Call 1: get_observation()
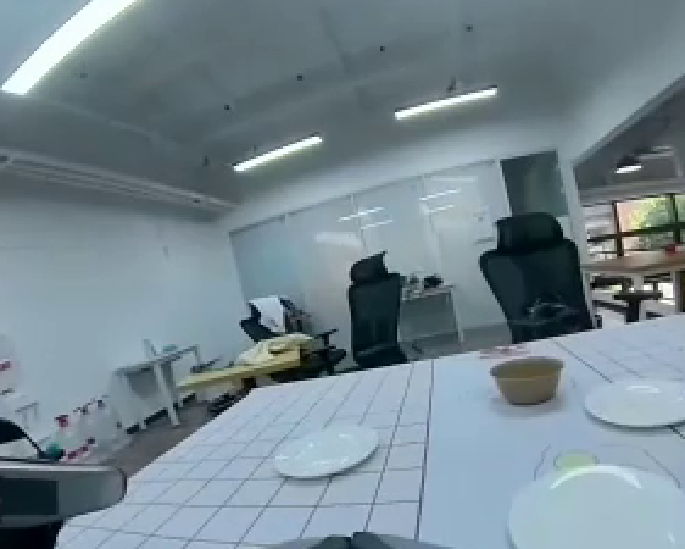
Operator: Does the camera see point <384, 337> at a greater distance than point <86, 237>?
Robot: no
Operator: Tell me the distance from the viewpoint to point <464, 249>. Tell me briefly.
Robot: That's 529 cm.
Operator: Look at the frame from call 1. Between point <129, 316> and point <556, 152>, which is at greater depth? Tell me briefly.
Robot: Point <556, 152>, by depth.
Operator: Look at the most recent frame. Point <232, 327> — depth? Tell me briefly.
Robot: That's 568 cm.
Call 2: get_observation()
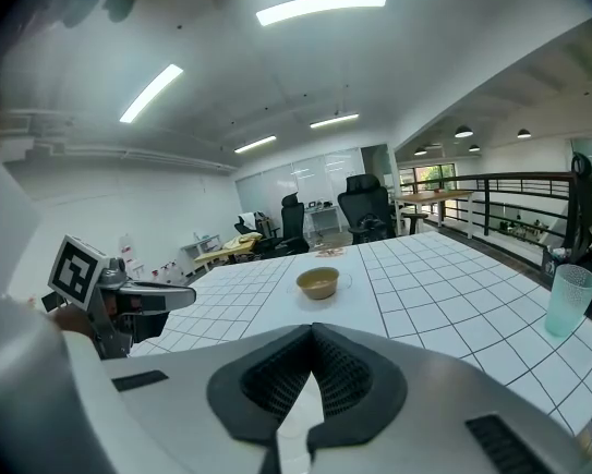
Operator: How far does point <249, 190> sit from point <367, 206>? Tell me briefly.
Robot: They're about 508 cm apart.
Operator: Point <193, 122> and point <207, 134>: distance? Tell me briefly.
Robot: I get 81 cm.
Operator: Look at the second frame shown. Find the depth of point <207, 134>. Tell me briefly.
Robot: Around 430 cm.
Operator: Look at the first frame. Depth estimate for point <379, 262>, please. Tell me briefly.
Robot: Point <379, 262> sits about 235 cm away.
